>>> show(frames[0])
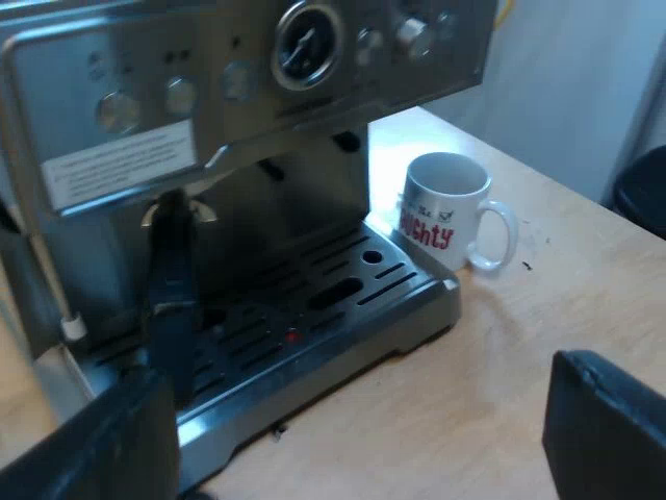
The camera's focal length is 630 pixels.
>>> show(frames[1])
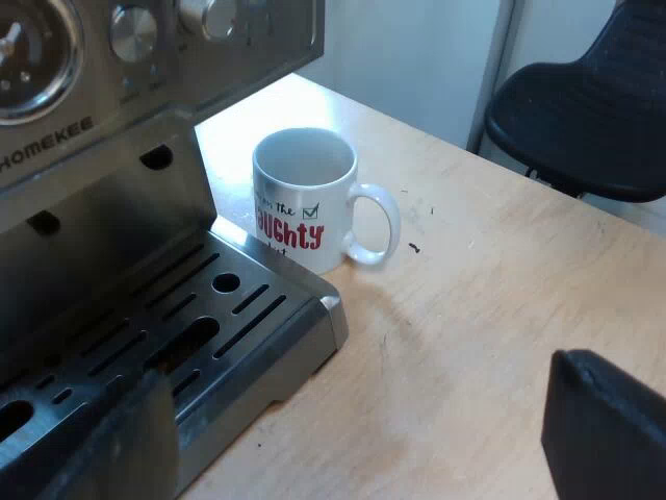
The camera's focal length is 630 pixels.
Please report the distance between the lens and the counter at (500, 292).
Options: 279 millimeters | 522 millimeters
522 millimeters

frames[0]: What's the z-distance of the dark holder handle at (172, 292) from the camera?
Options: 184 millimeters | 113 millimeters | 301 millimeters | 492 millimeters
301 millimeters

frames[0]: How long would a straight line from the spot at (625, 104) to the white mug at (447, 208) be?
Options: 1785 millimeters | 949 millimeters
949 millimeters

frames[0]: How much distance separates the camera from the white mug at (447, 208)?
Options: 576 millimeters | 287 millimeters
576 millimeters

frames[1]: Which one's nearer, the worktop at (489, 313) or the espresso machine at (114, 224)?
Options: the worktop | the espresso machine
the espresso machine

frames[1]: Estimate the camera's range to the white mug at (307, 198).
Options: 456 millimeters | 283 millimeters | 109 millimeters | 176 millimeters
456 millimeters

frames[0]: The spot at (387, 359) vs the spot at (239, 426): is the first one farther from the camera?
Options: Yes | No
Yes

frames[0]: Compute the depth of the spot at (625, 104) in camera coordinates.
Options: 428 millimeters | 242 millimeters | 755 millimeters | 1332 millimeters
1332 millimeters

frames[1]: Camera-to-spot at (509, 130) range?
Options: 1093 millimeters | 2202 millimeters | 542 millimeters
1093 millimeters

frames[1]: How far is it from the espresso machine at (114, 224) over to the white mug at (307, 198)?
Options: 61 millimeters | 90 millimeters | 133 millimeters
133 millimeters

